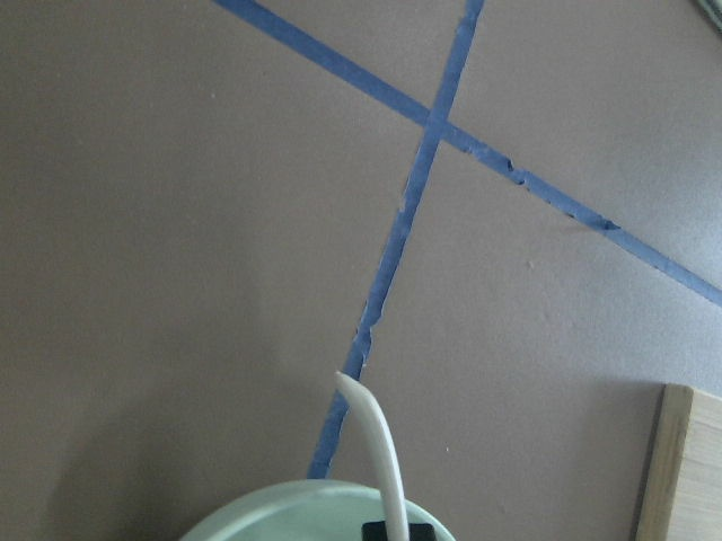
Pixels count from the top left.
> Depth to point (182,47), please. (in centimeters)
20.6 centimeters
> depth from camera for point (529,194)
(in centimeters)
28.1 centimeters
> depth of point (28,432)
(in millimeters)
182 millimeters
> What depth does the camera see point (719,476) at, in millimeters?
325 millimeters
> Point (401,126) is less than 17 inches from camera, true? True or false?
true
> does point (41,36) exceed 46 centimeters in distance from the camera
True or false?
false
